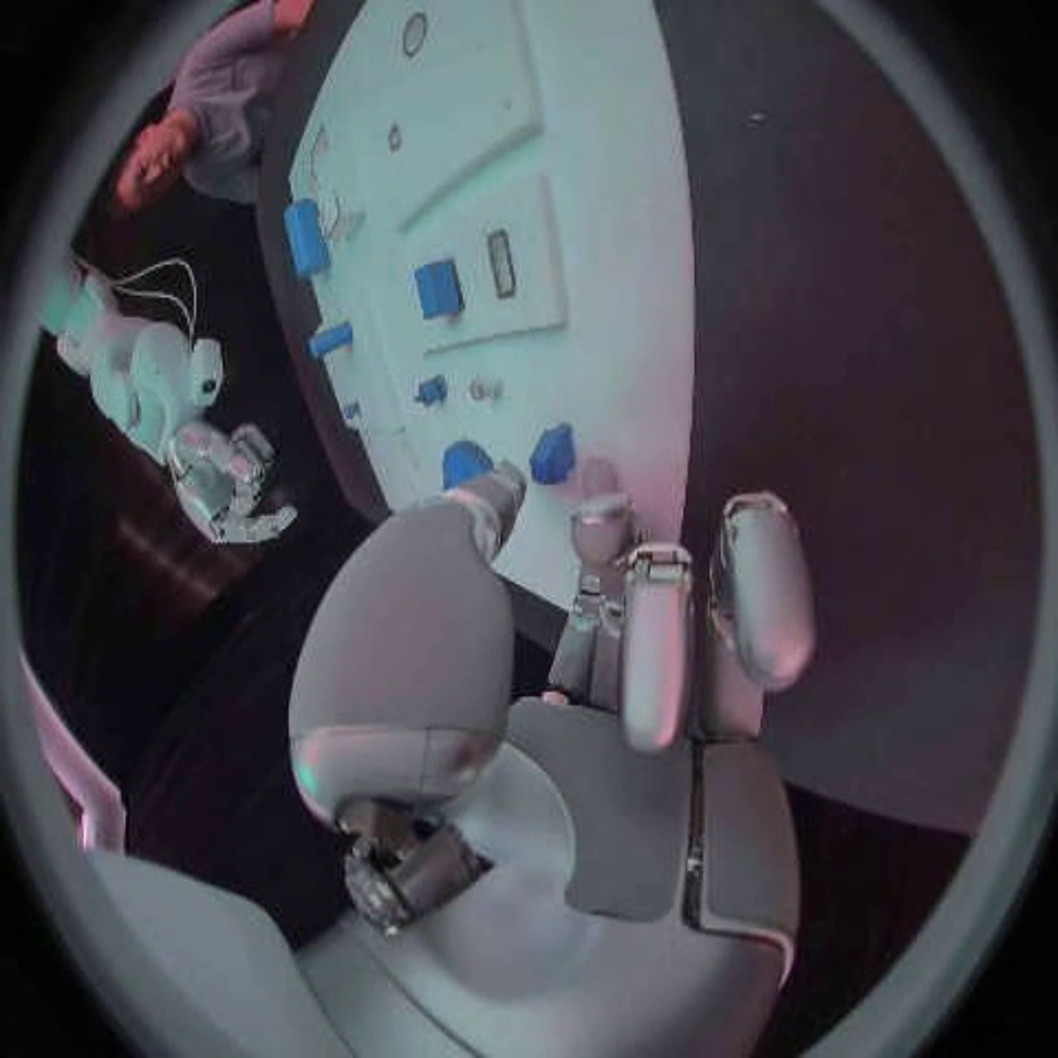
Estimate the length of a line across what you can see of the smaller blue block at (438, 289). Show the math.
Physical size ≈ 2.4 cm
Endpoints: (432, 262), (444, 316)
Size in the image = sqrt((444 - 432)^2 + (316 - 262)^2) = 55 px
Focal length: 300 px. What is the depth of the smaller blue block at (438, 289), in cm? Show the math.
Distance from the camera = focal length * physical size / size in the image = 300 * 2.4 / 55 = 13.1 cm
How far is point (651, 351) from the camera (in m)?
0.101
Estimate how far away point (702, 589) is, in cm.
13.8
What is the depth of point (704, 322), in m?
0.084
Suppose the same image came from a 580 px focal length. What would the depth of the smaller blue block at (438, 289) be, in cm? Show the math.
Distance from the camera = focal length * physical size / size in the image = 580 * 2.4 / 55 = 25.3 cm
